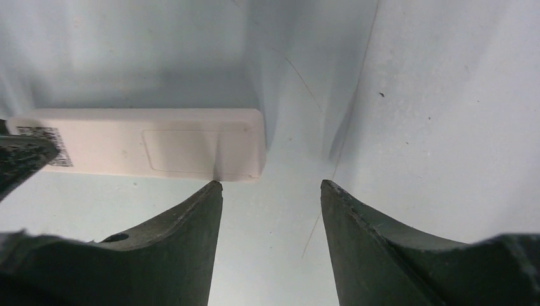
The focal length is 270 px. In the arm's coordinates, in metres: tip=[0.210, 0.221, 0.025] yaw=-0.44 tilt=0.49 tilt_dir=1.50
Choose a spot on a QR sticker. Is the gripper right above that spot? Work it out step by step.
QR sticker: at (48, 133)
Spot straight below the gripper: (276, 172)
Error right in the picture ≈ -0.125 m
Error up in the picture ≈ 0.025 m
Picture right, in the arm's axes = (cos(yaw), sin(yaw)) = (cos(-0.44), sin(-0.44)) = (0.905, -0.426)
Picture up, in the arm's axes = (-sin(yaw), cos(yaw)) = (0.426, 0.905)
Move = error right × picture right + error up × picture up = -0.125 × (0.905, -0.426) + 0.025 × (0.426, 0.905) = (-0.102, 0.076) m
Goal = tip + move = (0.210, 0.221) + (-0.102, 0.076) = (0.108, 0.297) m
Distance to move = √((-0.102)² + 0.076²) = 0.127 m
Lined up (within 0.02 m)? 0.127 ≥ 0.02, so no
